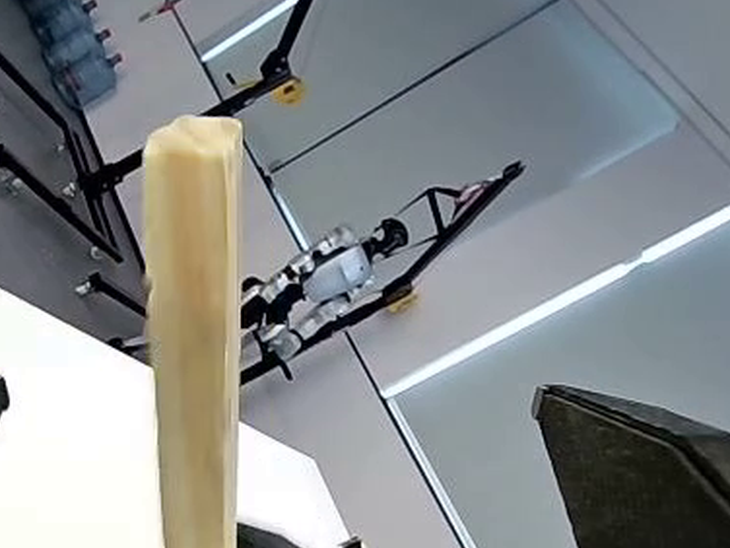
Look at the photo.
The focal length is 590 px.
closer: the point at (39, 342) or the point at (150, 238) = The point at (150, 238).
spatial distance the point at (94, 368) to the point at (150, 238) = 58 cm.
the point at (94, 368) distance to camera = 59 cm.
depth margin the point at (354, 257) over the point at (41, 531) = 180 cm.
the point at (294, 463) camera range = 116 cm.
